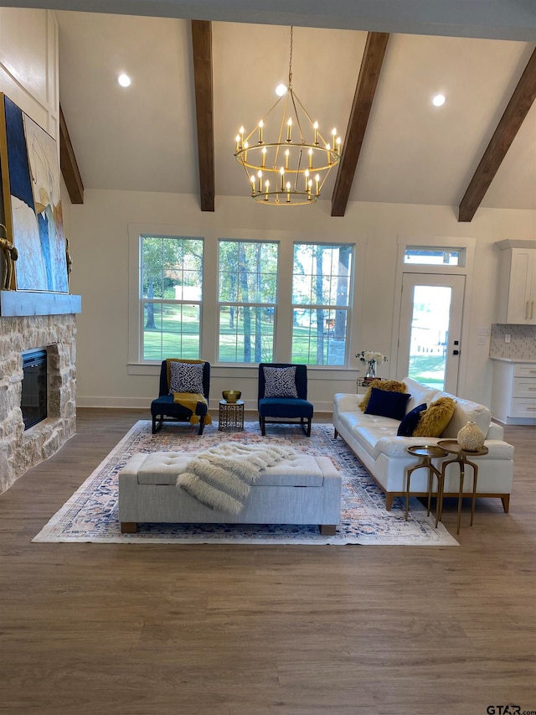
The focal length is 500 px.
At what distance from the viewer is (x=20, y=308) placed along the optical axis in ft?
13.2

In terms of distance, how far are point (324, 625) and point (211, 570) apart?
2.53 ft

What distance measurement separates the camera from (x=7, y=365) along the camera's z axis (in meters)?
3.99

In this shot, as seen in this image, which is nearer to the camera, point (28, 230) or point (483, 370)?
point (28, 230)

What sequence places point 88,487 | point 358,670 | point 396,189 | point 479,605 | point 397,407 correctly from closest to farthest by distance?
point 358,670 < point 479,605 < point 88,487 < point 397,407 < point 396,189

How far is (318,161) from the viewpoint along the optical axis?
6699 millimetres

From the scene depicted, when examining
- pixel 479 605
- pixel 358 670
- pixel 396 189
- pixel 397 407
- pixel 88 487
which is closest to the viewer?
pixel 358 670

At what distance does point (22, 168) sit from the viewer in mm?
4168

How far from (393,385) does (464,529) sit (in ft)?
6.62

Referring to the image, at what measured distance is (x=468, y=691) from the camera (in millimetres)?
2053

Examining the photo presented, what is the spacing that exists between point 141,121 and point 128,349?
9.78 ft

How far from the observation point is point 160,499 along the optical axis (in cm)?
328

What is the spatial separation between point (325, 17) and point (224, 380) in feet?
18.0

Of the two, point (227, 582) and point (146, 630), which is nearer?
point (146, 630)

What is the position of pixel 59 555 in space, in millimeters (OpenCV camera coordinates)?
(-1252, 1189, 3008)

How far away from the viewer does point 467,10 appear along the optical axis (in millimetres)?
2053

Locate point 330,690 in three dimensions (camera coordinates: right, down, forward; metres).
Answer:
(0.25, 1.36, 2.04)

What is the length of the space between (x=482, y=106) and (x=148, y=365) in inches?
213

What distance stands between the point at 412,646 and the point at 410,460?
161cm

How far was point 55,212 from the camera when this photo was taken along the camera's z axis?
506 centimetres

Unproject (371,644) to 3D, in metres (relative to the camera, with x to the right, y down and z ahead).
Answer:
(0.48, 1.33, 2.32)

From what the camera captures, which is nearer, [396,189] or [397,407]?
[397,407]

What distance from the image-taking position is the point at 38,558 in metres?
2.96
